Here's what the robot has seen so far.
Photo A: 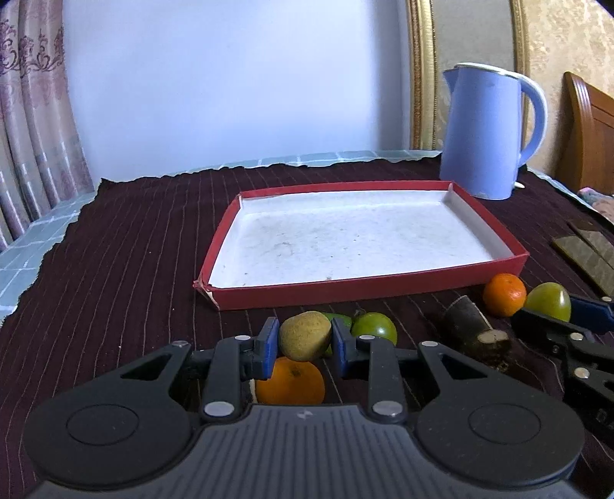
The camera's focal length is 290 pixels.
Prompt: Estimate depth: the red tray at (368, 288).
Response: Approx. 23.4 cm

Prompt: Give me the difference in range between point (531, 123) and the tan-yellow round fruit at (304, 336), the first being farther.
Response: Approx. 52.7 cm

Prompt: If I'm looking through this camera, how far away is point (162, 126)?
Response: Approx. 82.6 cm

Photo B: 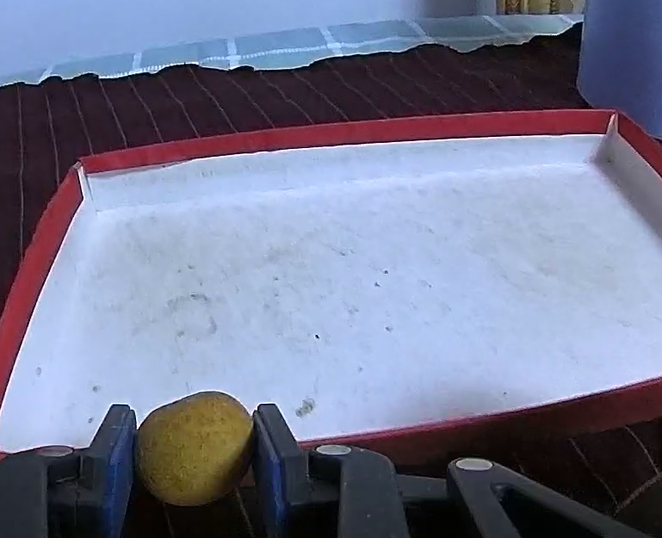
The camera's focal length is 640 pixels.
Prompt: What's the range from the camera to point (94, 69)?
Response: Approx. 54.7 cm

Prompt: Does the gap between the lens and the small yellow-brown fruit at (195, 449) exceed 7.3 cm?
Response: Yes

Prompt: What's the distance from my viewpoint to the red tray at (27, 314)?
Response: Approx. 24.0 cm

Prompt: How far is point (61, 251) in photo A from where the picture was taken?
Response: Approx. 36.1 cm

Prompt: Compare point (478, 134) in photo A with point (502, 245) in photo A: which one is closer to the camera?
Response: Point (502, 245) in photo A

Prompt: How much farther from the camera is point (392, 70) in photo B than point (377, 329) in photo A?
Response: 29.8 cm

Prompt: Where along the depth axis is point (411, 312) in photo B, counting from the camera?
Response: Approx. 27.3 cm

